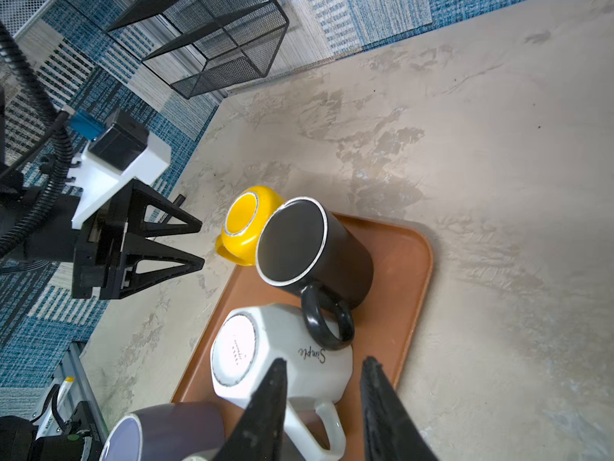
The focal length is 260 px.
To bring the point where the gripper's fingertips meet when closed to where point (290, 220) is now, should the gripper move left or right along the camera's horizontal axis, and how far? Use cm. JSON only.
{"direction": "left", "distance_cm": 2.0}

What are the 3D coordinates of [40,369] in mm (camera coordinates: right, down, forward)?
(-613, 300, 645)

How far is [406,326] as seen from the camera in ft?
0.766

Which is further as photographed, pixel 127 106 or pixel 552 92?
pixel 127 106

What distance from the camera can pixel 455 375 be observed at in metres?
0.201

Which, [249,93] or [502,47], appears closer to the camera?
[502,47]

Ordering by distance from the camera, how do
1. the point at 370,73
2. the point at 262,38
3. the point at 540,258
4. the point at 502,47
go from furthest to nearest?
the point at 262,38
the point at 370,73
the point at 502,47
the point at 540,258

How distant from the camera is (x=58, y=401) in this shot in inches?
21.90

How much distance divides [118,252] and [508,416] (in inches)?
12.99

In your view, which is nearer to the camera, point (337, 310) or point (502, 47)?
point (337, 310)

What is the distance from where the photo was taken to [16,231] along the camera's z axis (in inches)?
8.13

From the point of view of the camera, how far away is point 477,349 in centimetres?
19.9

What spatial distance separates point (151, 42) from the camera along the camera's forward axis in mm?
693

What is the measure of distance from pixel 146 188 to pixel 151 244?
5.9cm

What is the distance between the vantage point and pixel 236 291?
1.286ft

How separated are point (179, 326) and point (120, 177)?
11.83 inches

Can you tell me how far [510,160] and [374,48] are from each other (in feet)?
1.161

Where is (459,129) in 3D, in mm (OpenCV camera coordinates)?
(175, -108, 284)

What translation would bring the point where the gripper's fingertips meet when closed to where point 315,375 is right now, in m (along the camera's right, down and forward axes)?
(0.002, 0.057, 0.111)

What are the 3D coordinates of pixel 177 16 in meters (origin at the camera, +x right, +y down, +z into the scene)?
(-0.303, -0.471, 0.625)

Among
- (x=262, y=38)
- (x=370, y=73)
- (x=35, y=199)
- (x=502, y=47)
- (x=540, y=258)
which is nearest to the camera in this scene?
(x=540, y=258)

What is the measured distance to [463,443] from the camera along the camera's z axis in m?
0.183

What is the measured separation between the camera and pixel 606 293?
16.7 cm

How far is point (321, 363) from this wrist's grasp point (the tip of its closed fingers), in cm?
12.8

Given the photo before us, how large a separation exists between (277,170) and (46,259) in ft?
1.015

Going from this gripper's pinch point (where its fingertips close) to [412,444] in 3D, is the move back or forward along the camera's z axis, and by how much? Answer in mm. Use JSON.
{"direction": "back", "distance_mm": 37}

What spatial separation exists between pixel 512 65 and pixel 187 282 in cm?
55.9
